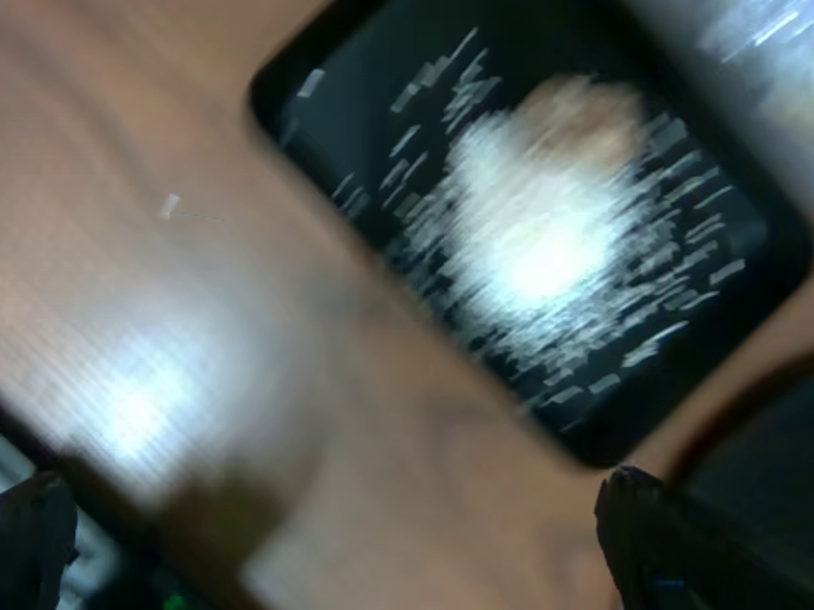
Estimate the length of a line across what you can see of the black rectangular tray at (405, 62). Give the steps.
Physical span: about 18.3 cm
Opposite edges: (412, 289), (665, 60)
Apparent span = sqrt((665 - 412)^2 + (289 - 60)^2) = 341 px
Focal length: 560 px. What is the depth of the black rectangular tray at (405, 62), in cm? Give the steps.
Distance = focal length * physical span / apparent span = 560 * 18.3 / 341 = 30.1 cm
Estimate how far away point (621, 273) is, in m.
0.314
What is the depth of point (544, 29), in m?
0.301
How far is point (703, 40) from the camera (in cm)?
30.1
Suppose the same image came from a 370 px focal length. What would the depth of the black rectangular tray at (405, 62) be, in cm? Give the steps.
Distance = focal length * physical span / apparent span = 370 * 18.3 / 341 = 19.9 cm
